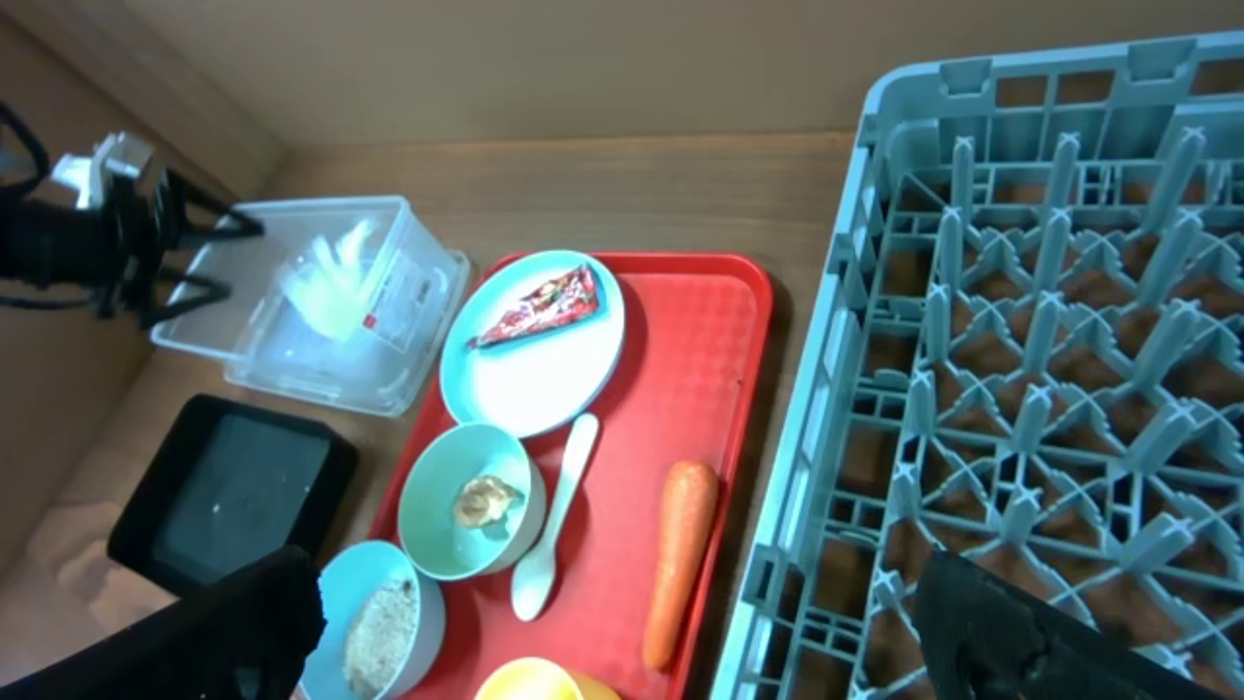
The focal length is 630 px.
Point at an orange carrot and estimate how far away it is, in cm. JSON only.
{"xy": [689, 502], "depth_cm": 40.7}
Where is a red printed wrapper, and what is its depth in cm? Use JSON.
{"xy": [564, 302], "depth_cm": 55.1}
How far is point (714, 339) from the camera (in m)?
0.492
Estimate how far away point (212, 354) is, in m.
0.644
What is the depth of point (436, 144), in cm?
79.3
